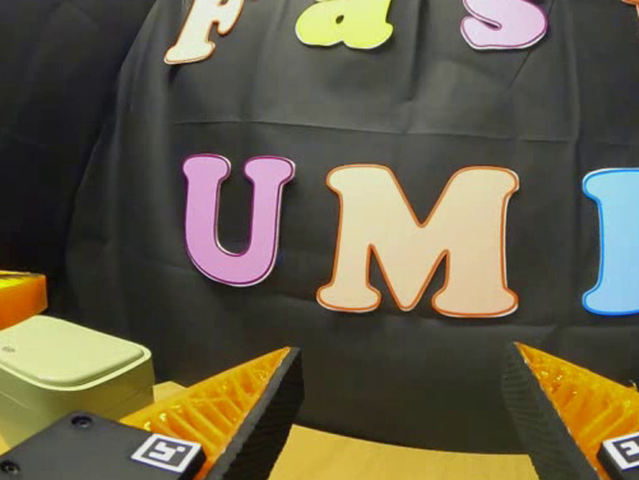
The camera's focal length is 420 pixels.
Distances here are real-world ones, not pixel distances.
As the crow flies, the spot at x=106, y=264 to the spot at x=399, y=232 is 80.6 cm.
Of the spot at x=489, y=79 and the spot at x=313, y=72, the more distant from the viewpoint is the spot at x=313, y=72.
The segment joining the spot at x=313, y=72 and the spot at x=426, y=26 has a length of 28.6 cm.
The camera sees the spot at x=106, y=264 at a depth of 102.4 cm.
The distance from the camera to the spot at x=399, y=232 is 74.2 cm.
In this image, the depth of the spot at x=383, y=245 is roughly 75.2 cm.
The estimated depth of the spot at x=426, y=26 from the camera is 76.3 cm.
